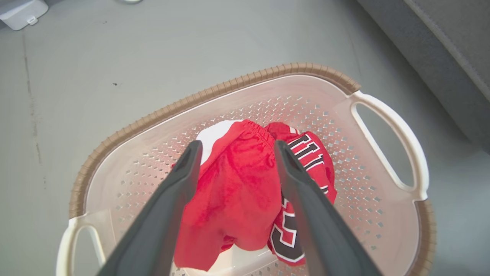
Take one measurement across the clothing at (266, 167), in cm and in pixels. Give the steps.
Physical span ≈ 17.5 cm
Edge pixels: (250, 250), (275, 122)
Span in pixels = √((275 − 250)² + (250 − 122)²) = 130 px
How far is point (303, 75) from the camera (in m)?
0.201
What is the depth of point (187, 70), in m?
0.372
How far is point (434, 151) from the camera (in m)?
0.325
